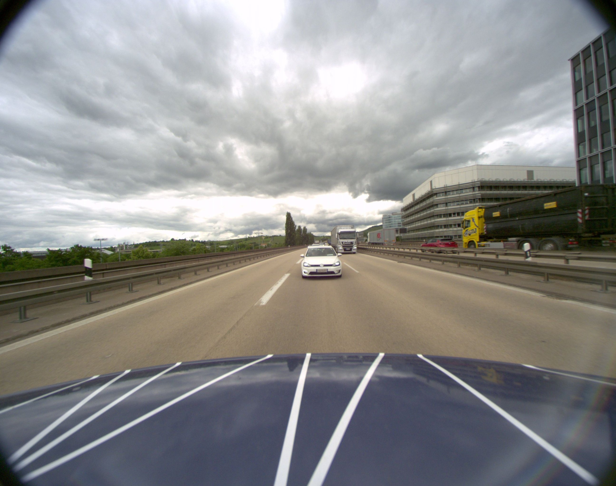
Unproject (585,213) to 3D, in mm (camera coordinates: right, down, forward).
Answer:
(14068, -1615, 10993)

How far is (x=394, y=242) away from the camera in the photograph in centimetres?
4372

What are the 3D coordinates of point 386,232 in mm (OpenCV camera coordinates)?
(15728, -2572, 43871)

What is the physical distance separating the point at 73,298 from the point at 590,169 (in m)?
59.7

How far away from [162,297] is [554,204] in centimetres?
2020

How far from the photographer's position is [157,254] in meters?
61.1

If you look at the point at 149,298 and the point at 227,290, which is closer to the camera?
the point at 149,298

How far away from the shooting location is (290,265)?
16773mm

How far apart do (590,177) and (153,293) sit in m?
58.1

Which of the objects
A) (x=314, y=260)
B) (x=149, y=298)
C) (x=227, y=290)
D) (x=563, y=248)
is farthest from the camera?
(x=563, y=248)

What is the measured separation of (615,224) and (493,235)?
22.9 feet

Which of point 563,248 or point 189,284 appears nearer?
point 189,284

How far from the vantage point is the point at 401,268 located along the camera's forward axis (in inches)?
519

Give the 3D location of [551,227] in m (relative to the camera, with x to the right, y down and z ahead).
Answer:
(14.15, -1.05, 12.63)

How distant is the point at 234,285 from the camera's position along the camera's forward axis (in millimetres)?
9308

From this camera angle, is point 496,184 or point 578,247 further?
point 496,184

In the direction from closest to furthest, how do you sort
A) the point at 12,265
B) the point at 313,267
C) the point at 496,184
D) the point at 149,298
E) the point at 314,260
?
the point at 149,298 < the point at 313,267 < the point at 314,260 < the point at 12,265 < the point at 496,184

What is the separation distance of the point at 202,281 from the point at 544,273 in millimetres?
12572

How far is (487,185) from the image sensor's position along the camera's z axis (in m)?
78.3

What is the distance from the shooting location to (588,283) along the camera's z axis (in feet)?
17.4

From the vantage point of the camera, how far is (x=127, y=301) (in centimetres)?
658

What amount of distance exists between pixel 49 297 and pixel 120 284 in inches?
70.7

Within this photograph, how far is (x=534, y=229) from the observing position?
45.3 ft
